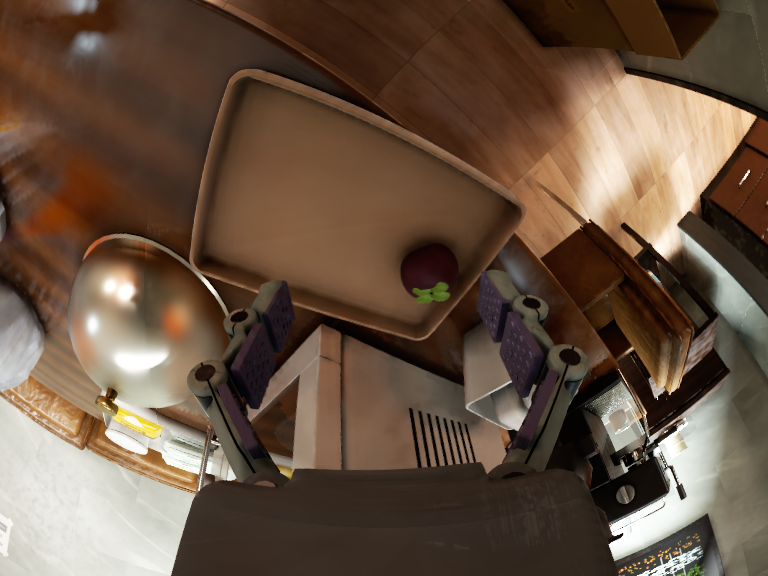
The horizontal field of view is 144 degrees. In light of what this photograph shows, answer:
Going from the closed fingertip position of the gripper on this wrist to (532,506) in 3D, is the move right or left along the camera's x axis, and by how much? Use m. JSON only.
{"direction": "right", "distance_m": 0.024}

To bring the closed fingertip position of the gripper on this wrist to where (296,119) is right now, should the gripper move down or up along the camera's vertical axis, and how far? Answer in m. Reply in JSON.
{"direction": "up", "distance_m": 0.143}

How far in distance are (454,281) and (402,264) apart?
52 mm

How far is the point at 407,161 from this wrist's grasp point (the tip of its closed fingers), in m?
0.159

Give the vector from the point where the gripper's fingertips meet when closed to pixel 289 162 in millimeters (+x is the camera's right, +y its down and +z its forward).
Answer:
(-81, -114, 97)

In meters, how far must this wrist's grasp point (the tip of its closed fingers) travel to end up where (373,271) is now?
0.181

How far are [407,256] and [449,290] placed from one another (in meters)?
0.051

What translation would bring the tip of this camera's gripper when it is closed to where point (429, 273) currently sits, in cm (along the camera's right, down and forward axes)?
(4.0, -2.0, 12.8)

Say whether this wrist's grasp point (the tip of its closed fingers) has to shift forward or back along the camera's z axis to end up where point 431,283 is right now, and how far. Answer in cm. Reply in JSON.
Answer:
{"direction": "forward", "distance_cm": 12.8}

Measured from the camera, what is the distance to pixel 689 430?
3.483 feet

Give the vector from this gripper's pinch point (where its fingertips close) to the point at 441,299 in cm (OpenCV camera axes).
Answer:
(5.5, 0.4, 14.9)

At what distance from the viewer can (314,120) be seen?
0.217 meters

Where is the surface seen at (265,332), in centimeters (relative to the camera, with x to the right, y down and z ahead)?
(-4.7, 1.8, 11.3)

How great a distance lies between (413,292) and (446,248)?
0.172ft

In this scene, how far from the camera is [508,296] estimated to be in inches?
4.63

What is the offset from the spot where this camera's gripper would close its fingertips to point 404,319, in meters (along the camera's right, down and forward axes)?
(0.024, 0.031, 0.227)

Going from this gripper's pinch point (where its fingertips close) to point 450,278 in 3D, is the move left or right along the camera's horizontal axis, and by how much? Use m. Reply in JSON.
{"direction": "right", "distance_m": 0.061}

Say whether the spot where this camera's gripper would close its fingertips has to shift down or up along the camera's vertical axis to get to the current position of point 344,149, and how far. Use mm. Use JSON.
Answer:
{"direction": "up", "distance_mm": 122}

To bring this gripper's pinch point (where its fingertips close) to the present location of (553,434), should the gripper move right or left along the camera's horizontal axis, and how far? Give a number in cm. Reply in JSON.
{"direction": "right", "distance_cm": 4.6}

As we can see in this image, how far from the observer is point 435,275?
268mm
